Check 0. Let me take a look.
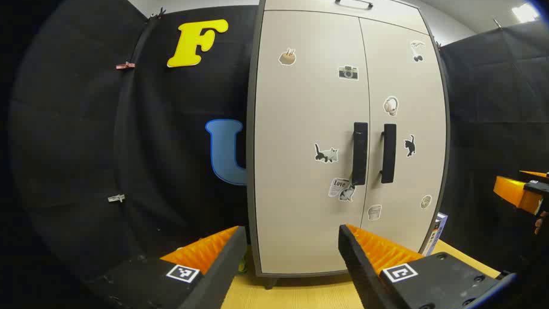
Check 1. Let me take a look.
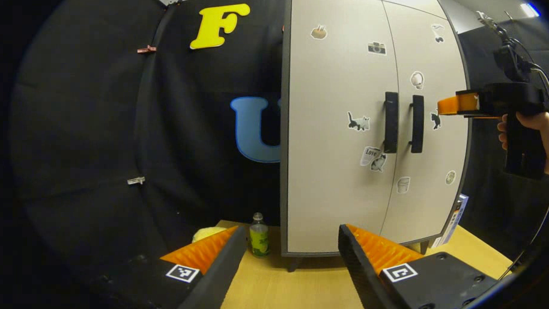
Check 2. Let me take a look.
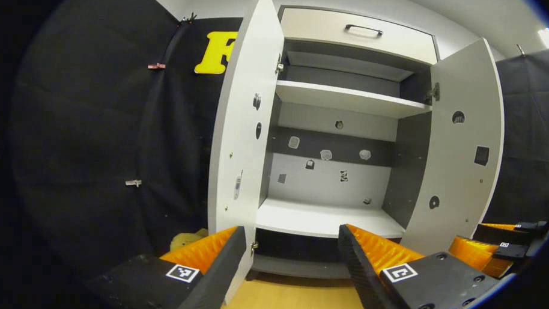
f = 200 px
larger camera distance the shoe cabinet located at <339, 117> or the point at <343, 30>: the shoe cabinet located at <339, 117>
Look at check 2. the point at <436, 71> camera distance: 35.7 cm
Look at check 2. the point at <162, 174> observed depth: 82.7 cm
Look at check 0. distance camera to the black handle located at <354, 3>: 34.8 cm
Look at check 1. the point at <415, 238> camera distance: 42.2 cm
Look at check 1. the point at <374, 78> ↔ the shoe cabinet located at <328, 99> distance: 12.6 cm
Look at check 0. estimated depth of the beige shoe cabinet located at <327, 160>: 40.1 cm
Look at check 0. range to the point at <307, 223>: 42.7 cm
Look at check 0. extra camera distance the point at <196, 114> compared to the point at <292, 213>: 34.8 cm
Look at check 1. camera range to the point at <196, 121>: 80.5 cm
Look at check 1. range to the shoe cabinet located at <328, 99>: 38.1 cm
